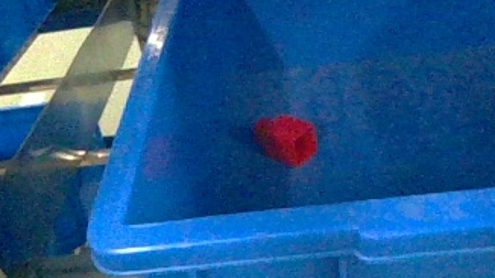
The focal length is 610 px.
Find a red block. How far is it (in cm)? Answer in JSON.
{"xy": [286, 137], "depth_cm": 55.6}
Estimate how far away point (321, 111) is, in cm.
63.6
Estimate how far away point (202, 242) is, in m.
0.25
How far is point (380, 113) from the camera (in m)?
0.62
